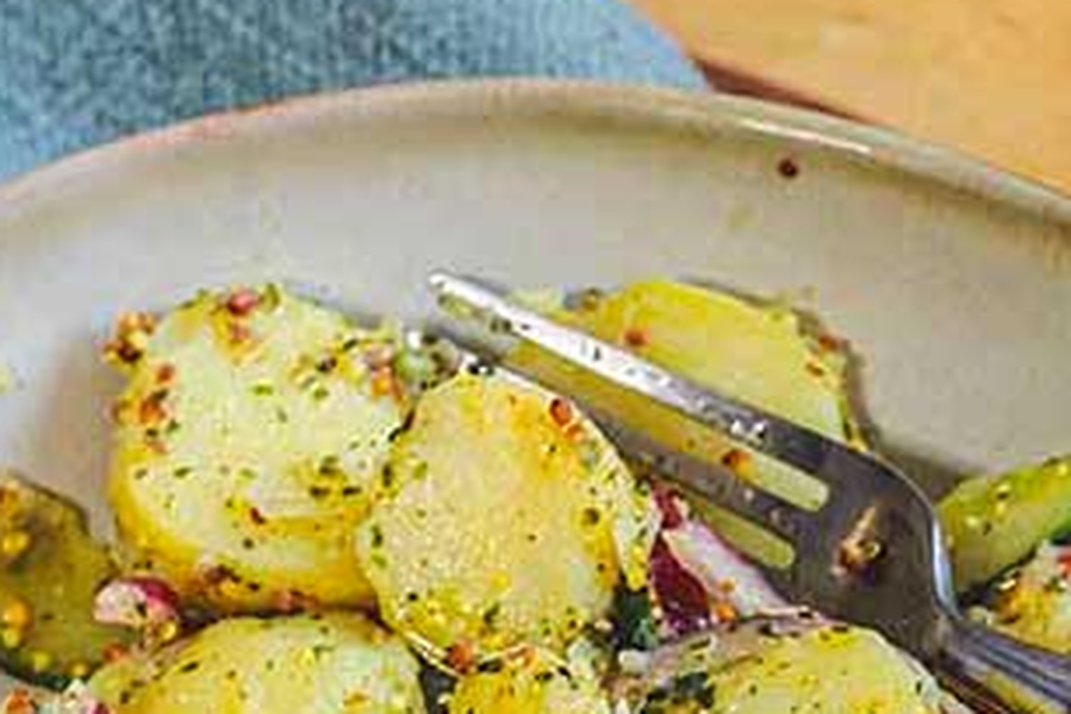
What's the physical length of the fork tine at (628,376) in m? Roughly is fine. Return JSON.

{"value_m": 0.05}

